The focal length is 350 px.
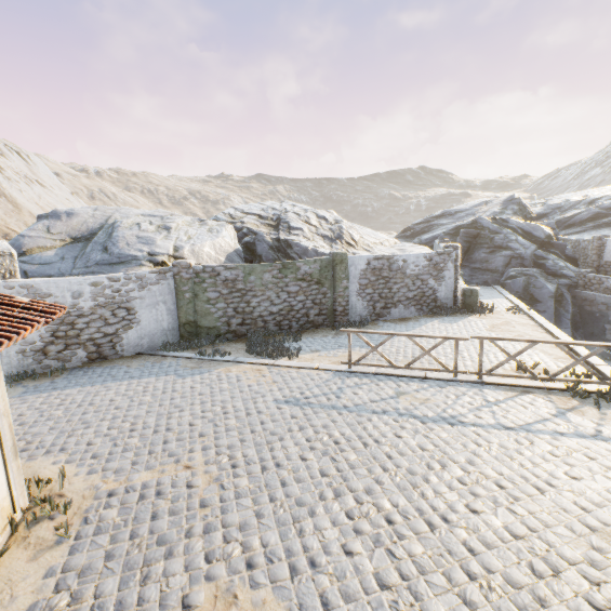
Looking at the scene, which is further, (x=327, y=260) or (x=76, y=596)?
(x=327, y=260)

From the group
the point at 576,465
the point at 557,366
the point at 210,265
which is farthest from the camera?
the point at 210,265

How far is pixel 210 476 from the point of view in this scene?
6169mm

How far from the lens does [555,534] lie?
188 inches

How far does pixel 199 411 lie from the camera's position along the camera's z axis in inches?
331

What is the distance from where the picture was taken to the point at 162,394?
938 cm

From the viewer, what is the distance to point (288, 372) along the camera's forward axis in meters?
10.5

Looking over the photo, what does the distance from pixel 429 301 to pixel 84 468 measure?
14.4m

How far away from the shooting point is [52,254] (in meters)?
14.1

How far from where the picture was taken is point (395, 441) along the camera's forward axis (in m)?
6.92

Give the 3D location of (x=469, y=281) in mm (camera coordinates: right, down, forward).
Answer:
(11673, -1732, 24527)

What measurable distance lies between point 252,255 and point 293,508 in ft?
44.2

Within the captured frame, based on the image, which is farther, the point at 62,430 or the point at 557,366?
the point at 557,366

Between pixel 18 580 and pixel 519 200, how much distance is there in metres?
36.4

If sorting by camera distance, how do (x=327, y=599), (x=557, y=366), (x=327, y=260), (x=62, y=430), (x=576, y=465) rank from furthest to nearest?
(x=327, y=260) > (x=557, y=366) > (x=62, y=430) > (x=576, y=465) > (x=327, y=599)

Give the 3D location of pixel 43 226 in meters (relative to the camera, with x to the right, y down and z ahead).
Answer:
(-11.86, -3.60, 15.54)

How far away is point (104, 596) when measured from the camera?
423 cm

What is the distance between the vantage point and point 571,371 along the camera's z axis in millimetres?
9705

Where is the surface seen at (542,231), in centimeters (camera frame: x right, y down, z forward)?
(1641, -513, 2376)

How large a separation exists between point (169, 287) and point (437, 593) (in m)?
11.7

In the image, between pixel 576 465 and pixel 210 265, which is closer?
pixel 576 465

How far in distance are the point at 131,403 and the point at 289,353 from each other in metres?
5.08

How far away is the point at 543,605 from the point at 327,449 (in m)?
3.62
